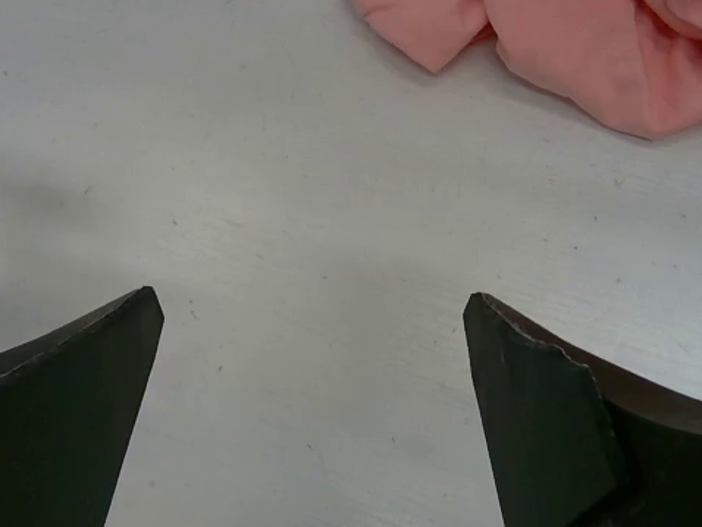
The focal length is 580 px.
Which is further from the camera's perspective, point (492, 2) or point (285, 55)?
point (285, 55)

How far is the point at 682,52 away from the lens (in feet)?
0.88

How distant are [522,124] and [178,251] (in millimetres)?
198

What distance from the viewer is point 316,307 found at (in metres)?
0.29

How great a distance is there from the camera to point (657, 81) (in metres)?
0.27

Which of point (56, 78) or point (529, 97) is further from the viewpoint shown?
point (56, 78)

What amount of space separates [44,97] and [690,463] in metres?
0.42

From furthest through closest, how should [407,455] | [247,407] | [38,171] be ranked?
[38,171] → [247,407] → [407,455]

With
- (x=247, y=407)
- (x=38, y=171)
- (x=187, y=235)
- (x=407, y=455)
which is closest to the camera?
(x=407, y=455)

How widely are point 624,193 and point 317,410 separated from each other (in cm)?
18.0

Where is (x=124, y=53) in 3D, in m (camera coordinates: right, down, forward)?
(-0.149, -0.138, 0.368)

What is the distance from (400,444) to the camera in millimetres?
269

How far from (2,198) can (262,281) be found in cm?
19.2

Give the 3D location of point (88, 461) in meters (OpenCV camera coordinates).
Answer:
(-0.050, 0.038, 0.110)

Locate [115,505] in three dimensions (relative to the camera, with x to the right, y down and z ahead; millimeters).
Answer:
(-120, 123, 291)

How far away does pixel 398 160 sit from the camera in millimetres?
305

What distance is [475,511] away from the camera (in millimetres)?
255

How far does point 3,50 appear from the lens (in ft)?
1.29

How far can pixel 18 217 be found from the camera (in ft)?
1.16

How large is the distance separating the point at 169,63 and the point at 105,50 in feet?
0.17

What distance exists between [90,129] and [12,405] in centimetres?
31.8

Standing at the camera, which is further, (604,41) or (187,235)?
(187,235)

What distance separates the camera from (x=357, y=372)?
0.924 feet
